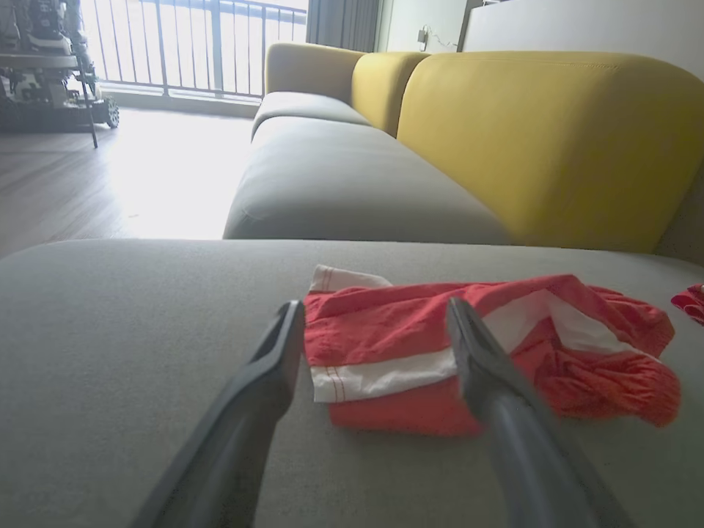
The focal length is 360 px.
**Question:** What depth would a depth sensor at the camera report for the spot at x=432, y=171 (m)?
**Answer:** 0.93 metres.

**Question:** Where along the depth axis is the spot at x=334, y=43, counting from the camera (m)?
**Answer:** 2.96 metres.

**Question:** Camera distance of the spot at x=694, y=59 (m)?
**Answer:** 0.64 metres.

